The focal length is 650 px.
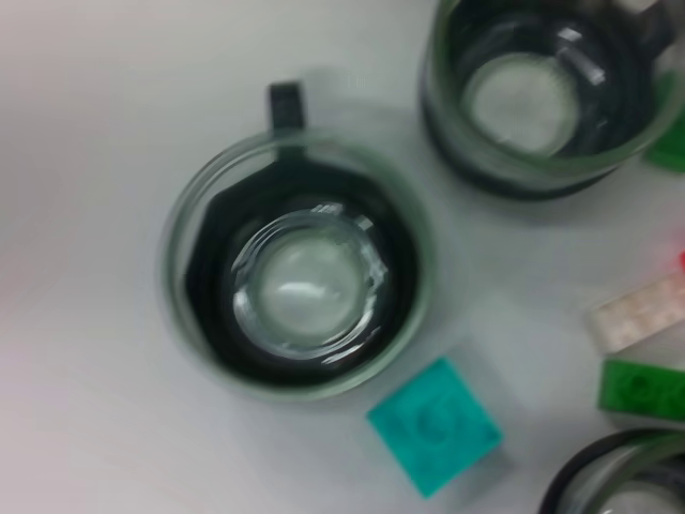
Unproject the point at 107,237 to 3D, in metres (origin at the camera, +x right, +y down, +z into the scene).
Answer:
(-0.086, -0.008, 0.232)

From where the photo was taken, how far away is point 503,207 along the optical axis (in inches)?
9.22

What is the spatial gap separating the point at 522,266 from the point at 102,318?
14.9 centimetres

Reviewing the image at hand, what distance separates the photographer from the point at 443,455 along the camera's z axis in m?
0.210

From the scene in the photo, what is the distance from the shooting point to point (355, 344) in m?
0.217

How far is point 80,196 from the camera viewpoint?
0.235 meters

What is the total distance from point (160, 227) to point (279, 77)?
0.232 ft

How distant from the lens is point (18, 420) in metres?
0.222

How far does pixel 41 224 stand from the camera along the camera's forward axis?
0.233 metres

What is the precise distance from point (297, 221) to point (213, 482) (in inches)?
3.62

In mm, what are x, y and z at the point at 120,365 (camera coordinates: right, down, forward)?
(-79, 36, 225)

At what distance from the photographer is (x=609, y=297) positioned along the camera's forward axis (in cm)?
22.8

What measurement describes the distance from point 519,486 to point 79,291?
165mm

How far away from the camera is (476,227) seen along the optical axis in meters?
0.233

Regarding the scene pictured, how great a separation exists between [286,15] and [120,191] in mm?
90

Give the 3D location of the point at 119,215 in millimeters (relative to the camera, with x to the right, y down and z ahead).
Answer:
(-82, -16, 233)

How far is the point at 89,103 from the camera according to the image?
0.788ft

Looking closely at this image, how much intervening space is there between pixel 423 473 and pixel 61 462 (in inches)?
4.73
